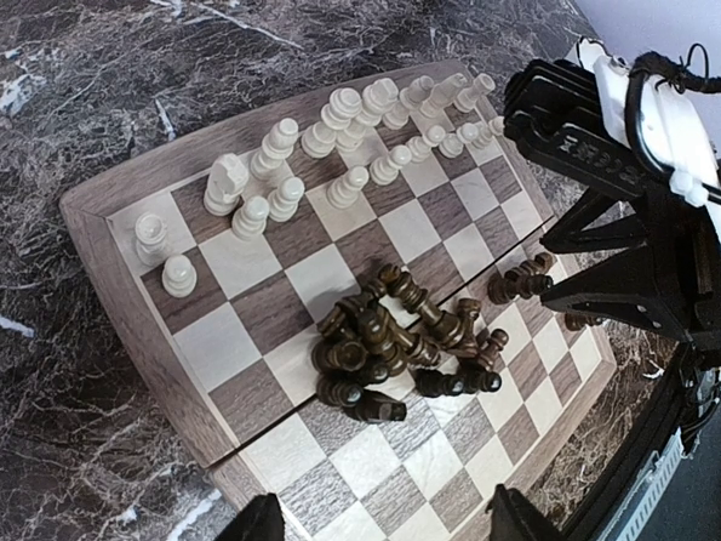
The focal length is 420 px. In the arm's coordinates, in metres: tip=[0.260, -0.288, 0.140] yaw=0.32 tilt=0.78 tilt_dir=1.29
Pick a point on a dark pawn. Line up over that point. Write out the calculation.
Dark pawn: pixel (376, 406)
Where the gripper would land: (280, 449)
Error right in the image ≈ 0.033 m
Error up in the image ≈ 0.022 m
Image right, in the arm's axes = (cos(yaw), sin(yaw)) = (cos(0.32), sin(0.32)) = (0.949, 0.315)
Image up, in the arm's axes = (-sin(yaw), cos(yaw)) = (-0.315, 0.949)
Move = error right · image right + error up · image up = 0.033 · (0.949, 0.315) + 0.022 · (-0.315, 0.949) = (0.024, 0.031) m
Goal = tip + move = (0.260, -0.288) + (0.024, 0.031) = (0.284, -0.257) m
Length of the move = √(0.024² + 0.031²) = 0.039 m
Lined up before moving (within 0.02 m)? 0.039 ≥ 0.02, so no
